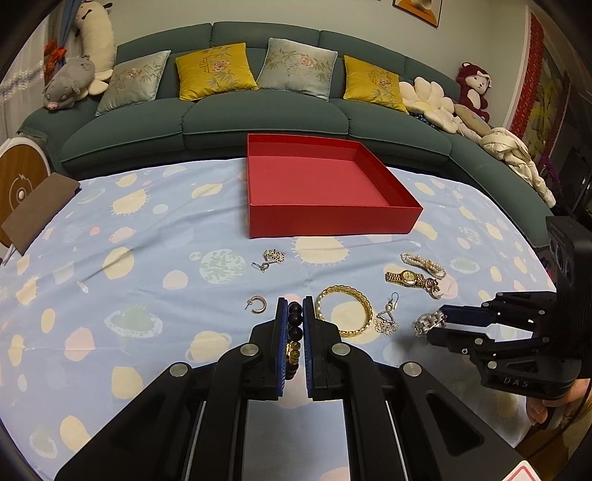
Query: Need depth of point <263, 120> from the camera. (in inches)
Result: about 31.4 in
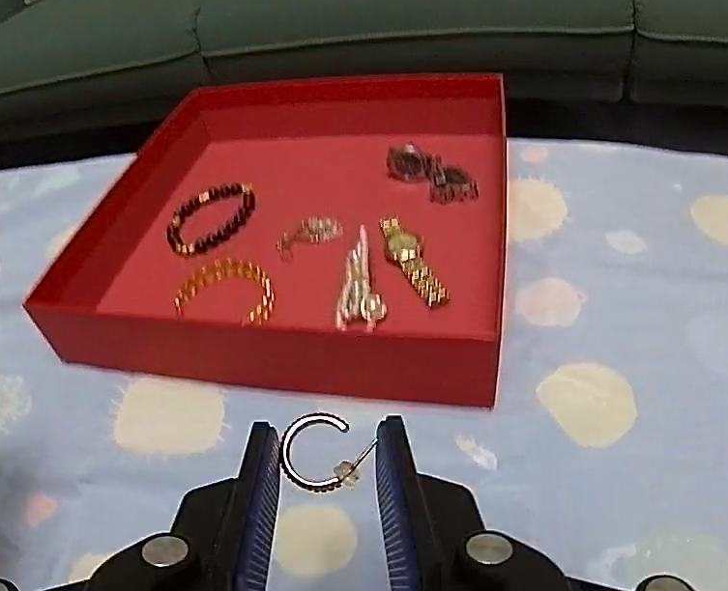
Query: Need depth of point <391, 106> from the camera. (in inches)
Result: about 16.3 in
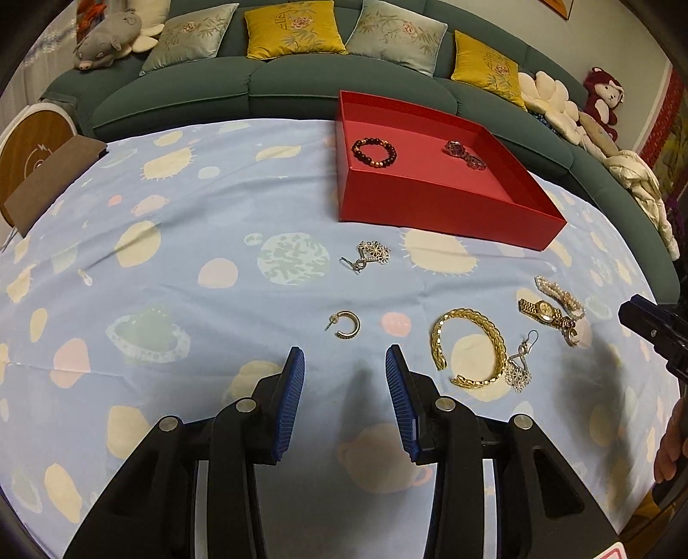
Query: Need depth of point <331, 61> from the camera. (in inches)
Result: about 27.3 in
